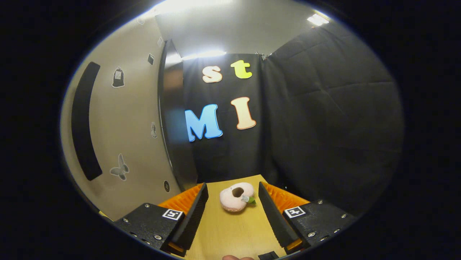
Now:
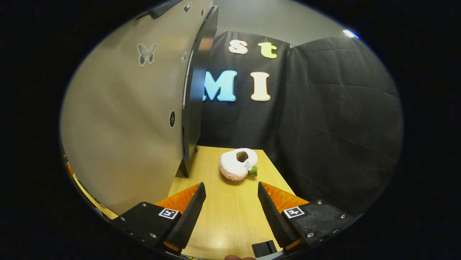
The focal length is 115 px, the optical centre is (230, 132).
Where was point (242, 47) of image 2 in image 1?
[216, 74]
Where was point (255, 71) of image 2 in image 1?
[234, 98]
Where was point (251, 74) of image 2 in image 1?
[232, 102]
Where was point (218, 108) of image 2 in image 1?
[208, 146]
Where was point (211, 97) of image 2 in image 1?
[200, 136]
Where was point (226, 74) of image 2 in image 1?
[207, 110]
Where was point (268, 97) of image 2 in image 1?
[253, 123]
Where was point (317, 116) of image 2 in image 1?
[305, 131]
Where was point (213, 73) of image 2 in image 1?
[195, 110]
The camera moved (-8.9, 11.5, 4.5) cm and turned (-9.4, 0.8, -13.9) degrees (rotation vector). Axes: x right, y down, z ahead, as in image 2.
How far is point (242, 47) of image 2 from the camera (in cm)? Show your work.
In image 1: (216, 74)
Lens distortion: too large to triangulate
Estimated depth ~ 76.7 cm
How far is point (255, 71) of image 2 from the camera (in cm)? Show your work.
In image 1: (234, 98)
Lens distortion: too large to triangulate
Estimated depth ~ 78.4 cm
